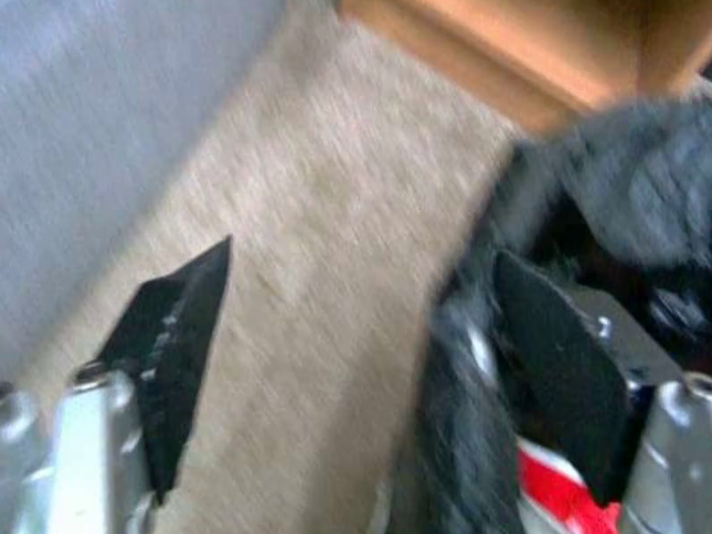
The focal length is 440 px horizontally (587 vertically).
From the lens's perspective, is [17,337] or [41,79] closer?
[41,79]

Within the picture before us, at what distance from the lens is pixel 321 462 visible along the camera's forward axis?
37.0 centimetres

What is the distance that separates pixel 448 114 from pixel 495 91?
6.7 centimetres

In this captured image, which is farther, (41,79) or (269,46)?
(269,46)

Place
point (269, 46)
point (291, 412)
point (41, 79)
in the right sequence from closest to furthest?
point (41, 79), point (291, 412), point (269, 46)

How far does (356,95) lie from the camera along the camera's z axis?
1.842 ft

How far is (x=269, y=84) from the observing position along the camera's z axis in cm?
52.9

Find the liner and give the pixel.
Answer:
(471,453)

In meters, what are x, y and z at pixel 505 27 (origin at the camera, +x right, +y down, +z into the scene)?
(0.193, -0.232, 0.574)

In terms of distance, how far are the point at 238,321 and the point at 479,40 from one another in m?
0.398

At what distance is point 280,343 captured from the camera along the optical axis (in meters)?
0.403

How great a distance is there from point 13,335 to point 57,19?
17.1 centimetres

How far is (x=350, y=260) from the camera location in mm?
460

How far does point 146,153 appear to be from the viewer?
0.373m

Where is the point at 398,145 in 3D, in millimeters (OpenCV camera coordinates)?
(52, -113, 545)

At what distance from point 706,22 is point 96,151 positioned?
594mm

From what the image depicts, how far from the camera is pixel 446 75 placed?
24.13 inches

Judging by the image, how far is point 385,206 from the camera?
50.1 centimetres
